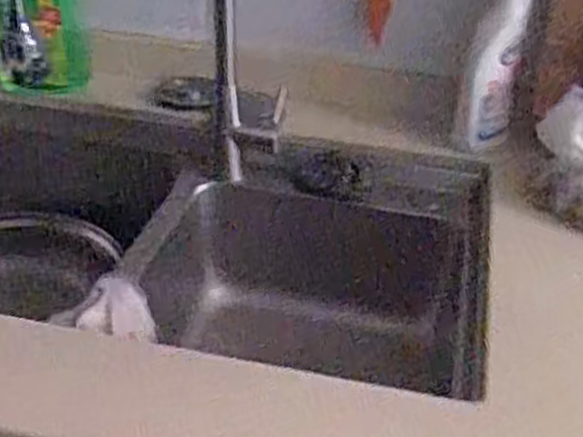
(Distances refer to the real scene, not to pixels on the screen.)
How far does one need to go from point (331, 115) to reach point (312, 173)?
12.6cm

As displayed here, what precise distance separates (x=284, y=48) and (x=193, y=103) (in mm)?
148

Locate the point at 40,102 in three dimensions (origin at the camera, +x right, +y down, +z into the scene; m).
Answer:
(-0.313, -0.144, 0.975)

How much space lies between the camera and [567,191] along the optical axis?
0.74m

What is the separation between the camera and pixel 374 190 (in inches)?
34.60

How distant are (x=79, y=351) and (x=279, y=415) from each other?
0.17 metres

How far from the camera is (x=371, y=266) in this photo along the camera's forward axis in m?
0.90

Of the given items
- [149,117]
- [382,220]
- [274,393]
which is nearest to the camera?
[274,393]

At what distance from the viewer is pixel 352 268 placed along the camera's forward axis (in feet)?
2.96

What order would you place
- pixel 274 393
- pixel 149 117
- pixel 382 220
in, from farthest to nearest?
1. pixel 149 117
2. pixel 382 220
3. pixel 274 393

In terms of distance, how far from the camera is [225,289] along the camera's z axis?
922mm

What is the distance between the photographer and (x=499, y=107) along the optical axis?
85.3 cm

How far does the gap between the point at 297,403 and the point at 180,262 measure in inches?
16.28

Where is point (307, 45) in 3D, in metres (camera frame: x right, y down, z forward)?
(0.021, -0.225, 1.000)

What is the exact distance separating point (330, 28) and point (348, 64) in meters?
0.06

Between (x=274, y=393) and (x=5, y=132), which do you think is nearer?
(x=274, y=393)

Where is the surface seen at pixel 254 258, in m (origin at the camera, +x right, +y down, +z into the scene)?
(-0.043, 0.048, 0.914)

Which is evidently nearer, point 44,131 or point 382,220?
point 382,220

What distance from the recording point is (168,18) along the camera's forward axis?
1091 millimetres

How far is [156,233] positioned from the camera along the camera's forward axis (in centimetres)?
90.2

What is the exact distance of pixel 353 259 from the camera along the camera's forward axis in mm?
901

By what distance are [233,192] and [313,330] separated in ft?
0.62

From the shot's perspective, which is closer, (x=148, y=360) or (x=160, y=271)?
(x=148, y=360)
